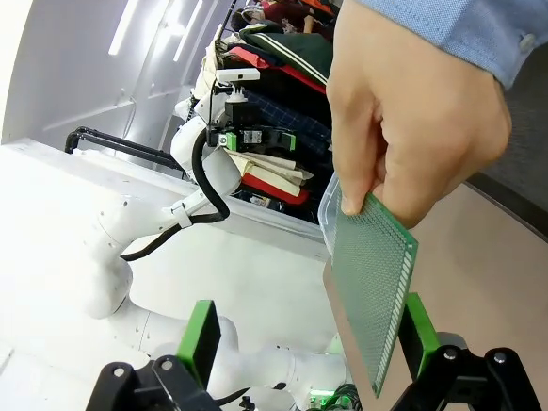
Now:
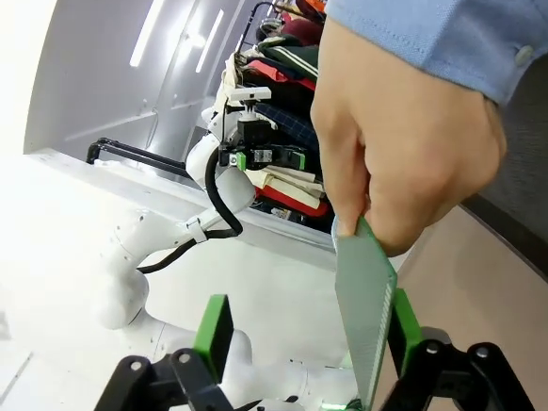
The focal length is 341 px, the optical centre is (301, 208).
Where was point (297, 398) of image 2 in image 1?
[285, 385]
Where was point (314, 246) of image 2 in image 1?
[294, 234]
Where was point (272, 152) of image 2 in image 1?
[262, 133]
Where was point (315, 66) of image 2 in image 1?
[297, 52]
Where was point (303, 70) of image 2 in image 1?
[285, 56]
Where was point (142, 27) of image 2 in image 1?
[121, 15]
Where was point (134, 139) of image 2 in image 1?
[111, 128]
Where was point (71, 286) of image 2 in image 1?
[50, 278]
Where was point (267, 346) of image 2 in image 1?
[249, 335]
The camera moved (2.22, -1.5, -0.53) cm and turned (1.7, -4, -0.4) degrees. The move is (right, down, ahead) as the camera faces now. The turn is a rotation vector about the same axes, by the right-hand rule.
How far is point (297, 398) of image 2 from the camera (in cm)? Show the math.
Match in image 1: (285, 385)
Lens distortion: too large to triangulate
Depth by eye ≈ 78.4 cm
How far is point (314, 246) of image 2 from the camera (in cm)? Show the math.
Match in image 1: (294, 234)
Lens distortion: small
With the camera's turn undone = (294, 234) rotated by (-1.7, 4, 0.4) degrees = (318, 244)
Disparity in x = 318 - 314 = 4 px, too small to triangulate
Depth by eye ≈ 208.6 cm
